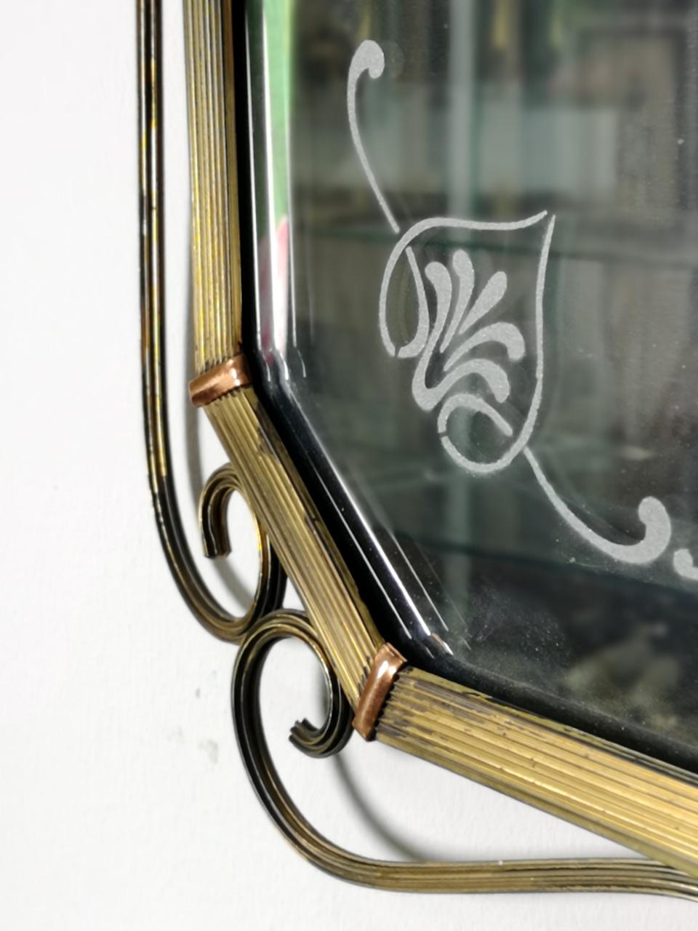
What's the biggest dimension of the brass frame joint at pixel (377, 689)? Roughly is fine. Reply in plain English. I'd guess 2 cm.
